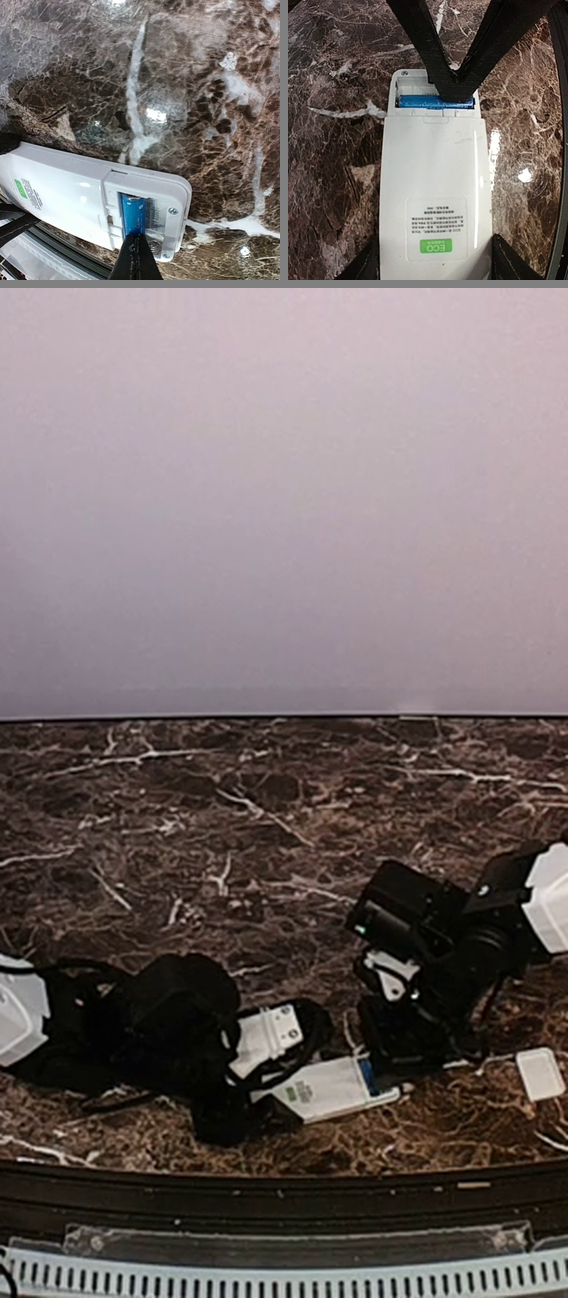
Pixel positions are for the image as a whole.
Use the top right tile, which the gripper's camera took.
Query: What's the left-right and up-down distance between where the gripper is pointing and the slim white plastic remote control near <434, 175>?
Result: To face the slim white plastic remote control near <434, 175> head-on, the hand should translate 0.1 centimetres left and 3.4 centimetres up.
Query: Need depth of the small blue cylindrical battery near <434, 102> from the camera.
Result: Relative to the camera, the small blue cylindrical battery near <434, 102> sits at a depth of 10.9 centimetres.
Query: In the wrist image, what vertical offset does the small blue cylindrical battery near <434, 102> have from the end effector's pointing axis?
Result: To bring the jaws onto the small blue cylindrical battery near <434, 102> vertically in the wrist view, the gripper should travel 6.2 centimetres up.
